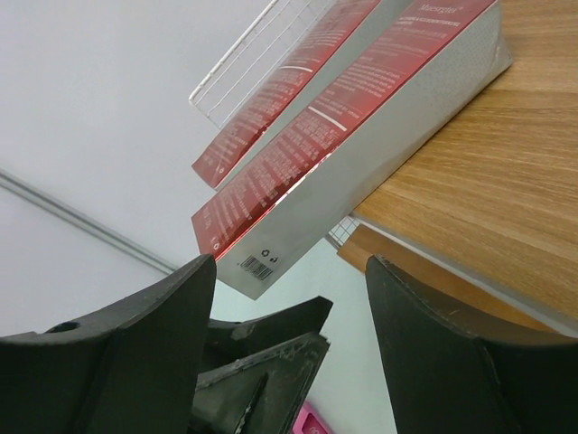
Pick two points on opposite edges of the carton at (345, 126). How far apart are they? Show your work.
Real size: about 6.5 cm
Edge pixels: (318, 96), (390, 174)
Size in pixels = sqrt((390 - 318)^2 + (174 - 96)^2) = 106 px
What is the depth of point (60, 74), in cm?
54.4
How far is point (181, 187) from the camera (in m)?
0.75
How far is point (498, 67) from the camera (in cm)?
18.7
